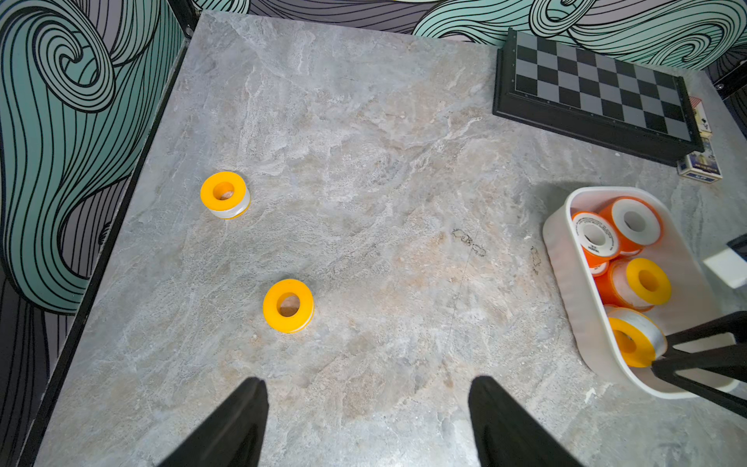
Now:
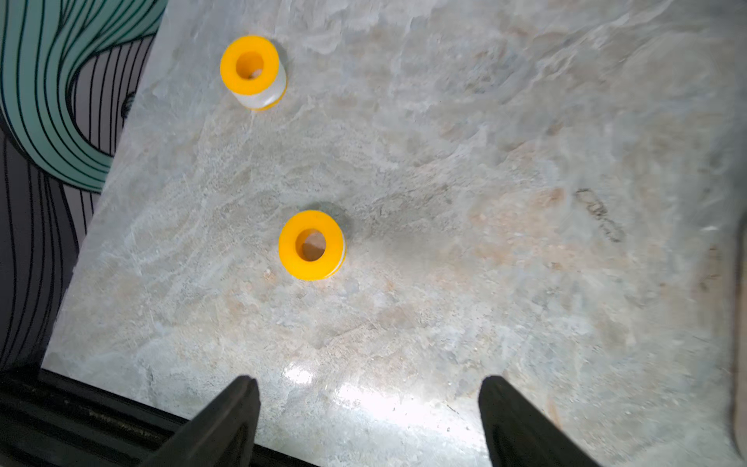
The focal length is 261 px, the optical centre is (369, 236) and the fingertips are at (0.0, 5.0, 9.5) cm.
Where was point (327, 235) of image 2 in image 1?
[300, 295]
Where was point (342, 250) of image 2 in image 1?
[312, 303]
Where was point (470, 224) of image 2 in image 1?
[396, 265]
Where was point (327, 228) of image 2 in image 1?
[298, 289]
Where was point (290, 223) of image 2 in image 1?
[270, 292]
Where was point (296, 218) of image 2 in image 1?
[274, 287]
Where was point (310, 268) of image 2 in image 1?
[291, 321]
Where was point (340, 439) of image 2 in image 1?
[337, 459]
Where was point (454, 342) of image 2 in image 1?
[404, 349]
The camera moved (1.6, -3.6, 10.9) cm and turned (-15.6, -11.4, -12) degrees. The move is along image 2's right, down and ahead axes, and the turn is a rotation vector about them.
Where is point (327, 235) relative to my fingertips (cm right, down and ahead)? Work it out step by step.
Same point in image 1: (300, 295)
Lens distortion: small, but non-square pixels can throw off triangulation
Estimated depth ≈ 24.8 cm
Right of the camera = (x − centre x) × depth ÷ focal length = (327 − 369) × 24.8 ÷ 261 = -4.0 cm
Down from the camera = (y − centre y) × depth ÷ focal length = (235 − 236) × 24.8 ÷ 261 = -0.1 cm
From the fingertips = (right, down, depth) − fingertips = (-4.0, -0.1, 24.8) − (0.0, 5.0, 9.5) = (-4.0, -5.1, 15.3) cm
Would closing now pinch that exact spot? no
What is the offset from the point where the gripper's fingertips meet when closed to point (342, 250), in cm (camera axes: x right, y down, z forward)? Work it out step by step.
Same point in image 1: (312, 303)
Lens distortion: small, but non-square pixels can throw off triangulation
Estimated depth ≈ 24.7 cm
Right of the camera = (x − centre x) × depth ÷ focal length = (342 − 369) × 24.7 ÷ 261 = -2.6 cm
Down from the camera = (y − centre y) × depth ÷ focal length = (250 − 236) × 24.7 ÷ 261 = 1.3 cm
From the fingertips = (right, down, depth) − fingertips = (-2.6, 1.3, 24.7) − (0.0, 5.0, 9.5) = (-2.6, -3.7, 15.2) cm
Would closing now pinch that exact spot? no
